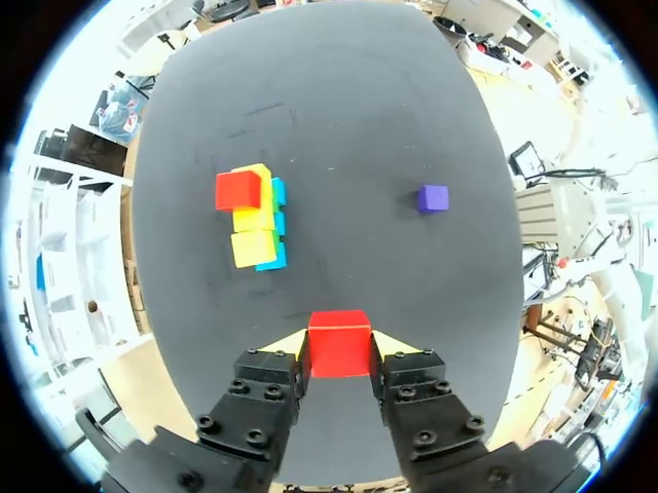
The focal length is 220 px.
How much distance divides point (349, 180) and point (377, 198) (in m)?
0.04

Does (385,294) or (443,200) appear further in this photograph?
(385,294)

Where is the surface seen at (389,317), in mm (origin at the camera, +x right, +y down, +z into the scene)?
(66, 88, 271)

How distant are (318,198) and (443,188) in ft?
0.52

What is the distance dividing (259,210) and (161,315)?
0.30 metres

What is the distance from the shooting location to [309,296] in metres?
0.27

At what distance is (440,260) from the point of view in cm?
26.8

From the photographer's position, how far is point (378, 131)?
26.3 centimetres

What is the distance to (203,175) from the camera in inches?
10.44

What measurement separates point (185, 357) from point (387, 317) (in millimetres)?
347

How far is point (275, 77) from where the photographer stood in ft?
0.85

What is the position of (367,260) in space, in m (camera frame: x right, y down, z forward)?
(0.036, 0.012, 0.269)

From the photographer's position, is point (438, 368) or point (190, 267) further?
point (190, 267)

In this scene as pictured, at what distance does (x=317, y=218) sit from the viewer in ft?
0.88

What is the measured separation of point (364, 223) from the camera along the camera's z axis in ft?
0.88

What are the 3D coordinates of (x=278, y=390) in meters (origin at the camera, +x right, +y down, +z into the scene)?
(-0.022, 0.050, 0.063)

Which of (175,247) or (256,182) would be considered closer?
(256,182)

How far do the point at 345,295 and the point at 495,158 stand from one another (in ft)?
1.06

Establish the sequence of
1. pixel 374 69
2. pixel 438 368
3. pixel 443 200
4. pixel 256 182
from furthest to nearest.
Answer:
pixel 374 69
pixel 443 200
pixel 256 182
pixel 438 368

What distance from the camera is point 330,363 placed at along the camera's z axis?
0.10 m

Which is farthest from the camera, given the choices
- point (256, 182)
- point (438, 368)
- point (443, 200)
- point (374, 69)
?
point (374, 69)

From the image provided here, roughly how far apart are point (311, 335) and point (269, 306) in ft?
0.61

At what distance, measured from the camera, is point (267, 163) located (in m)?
0.27
